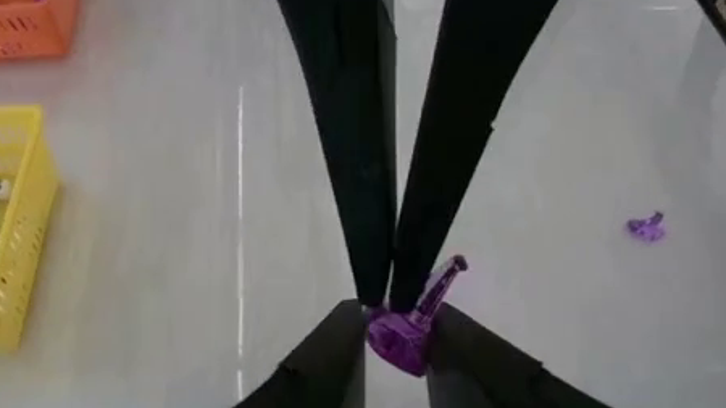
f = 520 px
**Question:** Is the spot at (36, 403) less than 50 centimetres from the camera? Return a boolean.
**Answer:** true

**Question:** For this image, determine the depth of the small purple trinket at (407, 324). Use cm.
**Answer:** 9.6

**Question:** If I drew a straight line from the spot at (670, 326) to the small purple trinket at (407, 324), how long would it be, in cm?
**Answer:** 29.6

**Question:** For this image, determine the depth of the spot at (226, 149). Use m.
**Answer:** 0.379

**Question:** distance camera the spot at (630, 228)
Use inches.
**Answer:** 14.2

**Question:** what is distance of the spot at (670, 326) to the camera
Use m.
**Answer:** 0.323

